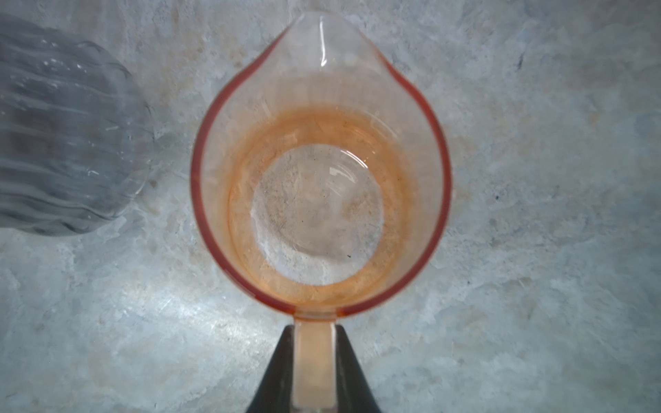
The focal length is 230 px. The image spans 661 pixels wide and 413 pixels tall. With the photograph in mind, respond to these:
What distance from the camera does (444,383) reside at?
0.17m

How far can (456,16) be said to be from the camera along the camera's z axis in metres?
0.15

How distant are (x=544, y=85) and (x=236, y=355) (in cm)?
27.4

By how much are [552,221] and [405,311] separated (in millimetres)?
118

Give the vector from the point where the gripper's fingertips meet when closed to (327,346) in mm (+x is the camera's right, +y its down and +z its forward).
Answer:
(6, -4, -13)

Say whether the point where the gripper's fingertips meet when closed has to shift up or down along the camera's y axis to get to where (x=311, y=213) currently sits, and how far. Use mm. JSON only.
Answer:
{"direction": "up", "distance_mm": 46}

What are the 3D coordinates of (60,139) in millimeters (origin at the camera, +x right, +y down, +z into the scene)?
(-113, -28, 103)

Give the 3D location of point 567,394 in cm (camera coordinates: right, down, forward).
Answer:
(18.4, 12.7, 16.7)

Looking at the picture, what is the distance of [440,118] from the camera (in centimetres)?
15.7

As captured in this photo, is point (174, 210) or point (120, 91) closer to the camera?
point (120, 91)

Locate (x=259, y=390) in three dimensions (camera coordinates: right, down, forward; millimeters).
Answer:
(-14, 46, 62)

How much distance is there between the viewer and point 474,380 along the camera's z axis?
0.17 meters

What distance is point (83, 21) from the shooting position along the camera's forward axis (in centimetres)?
15.2

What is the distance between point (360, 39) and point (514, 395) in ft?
0.85

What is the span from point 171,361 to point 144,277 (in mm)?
59

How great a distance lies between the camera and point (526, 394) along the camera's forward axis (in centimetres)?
16.7

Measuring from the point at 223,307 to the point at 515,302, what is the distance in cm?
20.6

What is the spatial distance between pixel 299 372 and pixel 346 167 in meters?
0.12

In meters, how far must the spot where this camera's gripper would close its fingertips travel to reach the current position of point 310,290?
0.07

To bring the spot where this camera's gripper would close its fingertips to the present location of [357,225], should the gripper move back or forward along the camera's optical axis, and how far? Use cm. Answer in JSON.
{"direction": "forward", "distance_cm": 6.6}

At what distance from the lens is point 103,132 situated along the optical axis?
11.8 centimetres

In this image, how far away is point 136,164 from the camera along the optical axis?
13.8cm

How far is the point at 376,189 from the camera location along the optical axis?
0.524 ft
